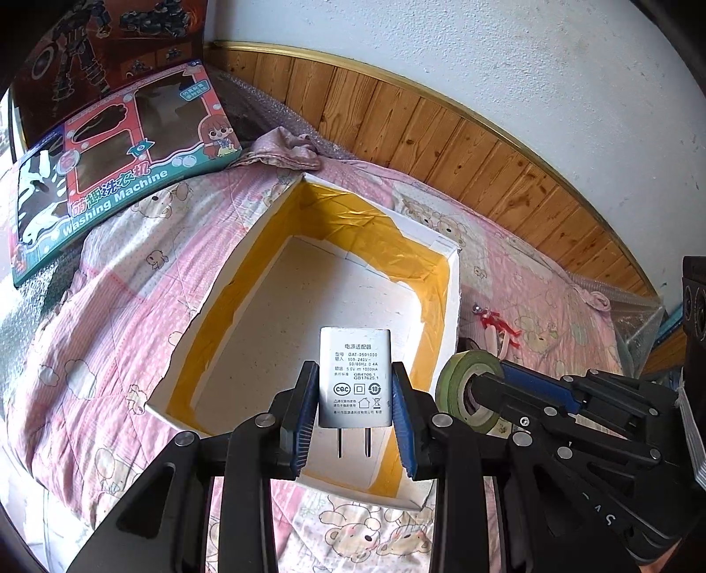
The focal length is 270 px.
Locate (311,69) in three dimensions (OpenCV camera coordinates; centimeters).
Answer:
(-8.7, -48.1, 41.7)

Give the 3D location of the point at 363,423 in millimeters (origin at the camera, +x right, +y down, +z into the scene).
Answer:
(4, 52, 103)

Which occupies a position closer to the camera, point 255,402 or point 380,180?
point 255,402

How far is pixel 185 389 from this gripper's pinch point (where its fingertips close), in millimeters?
193

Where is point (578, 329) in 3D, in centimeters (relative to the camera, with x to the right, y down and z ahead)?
(62.8, 8.6, 55.9)

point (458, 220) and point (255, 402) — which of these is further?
point (458, 220)

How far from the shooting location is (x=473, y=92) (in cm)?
38.9

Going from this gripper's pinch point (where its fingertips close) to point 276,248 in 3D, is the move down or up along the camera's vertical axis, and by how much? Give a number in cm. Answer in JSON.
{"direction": "up", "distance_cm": 10.5}

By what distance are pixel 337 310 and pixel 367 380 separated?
0.266 meters

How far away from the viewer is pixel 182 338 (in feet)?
0.594

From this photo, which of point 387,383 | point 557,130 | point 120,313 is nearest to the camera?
point 387,383

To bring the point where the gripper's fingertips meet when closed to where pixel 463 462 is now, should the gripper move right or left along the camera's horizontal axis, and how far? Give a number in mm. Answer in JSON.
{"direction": "right", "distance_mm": 30}

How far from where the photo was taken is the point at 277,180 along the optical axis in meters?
0.476

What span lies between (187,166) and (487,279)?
60.1 cm

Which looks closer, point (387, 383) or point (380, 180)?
point (387, 383)

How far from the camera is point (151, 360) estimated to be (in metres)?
0.261

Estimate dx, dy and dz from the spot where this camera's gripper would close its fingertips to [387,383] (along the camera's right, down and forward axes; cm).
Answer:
(1.5, 0.1, -2.0)

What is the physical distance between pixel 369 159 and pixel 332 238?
0.310 metres

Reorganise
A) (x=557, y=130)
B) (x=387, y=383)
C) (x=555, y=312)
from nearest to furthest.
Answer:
(x=387, y=383) → (x=557, y=130) → (x=555, y=312)

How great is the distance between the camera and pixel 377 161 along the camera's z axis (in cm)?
58.1

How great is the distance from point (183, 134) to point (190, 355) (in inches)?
15.33

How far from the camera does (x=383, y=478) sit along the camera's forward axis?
249 mm

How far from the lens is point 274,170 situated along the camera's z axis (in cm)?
48.4

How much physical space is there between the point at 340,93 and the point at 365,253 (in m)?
0.375

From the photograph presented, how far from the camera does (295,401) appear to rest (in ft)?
0.288

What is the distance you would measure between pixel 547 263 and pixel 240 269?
0.778m

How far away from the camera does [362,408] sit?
106 millimetres
